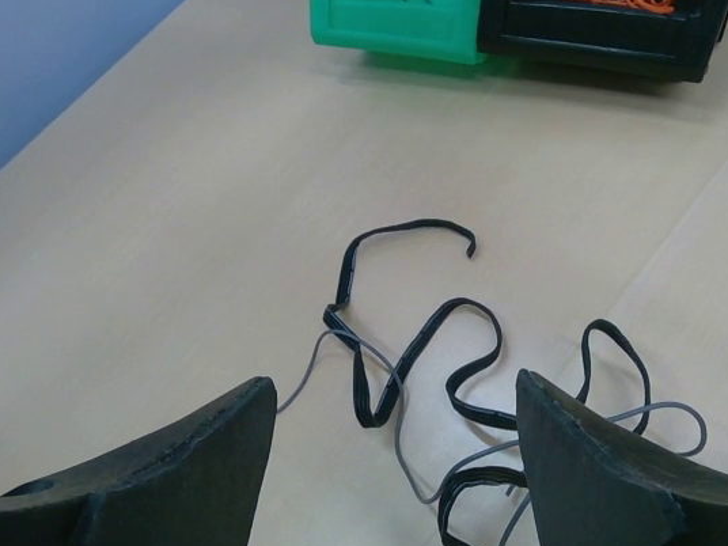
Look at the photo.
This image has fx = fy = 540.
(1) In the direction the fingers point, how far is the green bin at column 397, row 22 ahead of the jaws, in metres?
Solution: about 0.260m
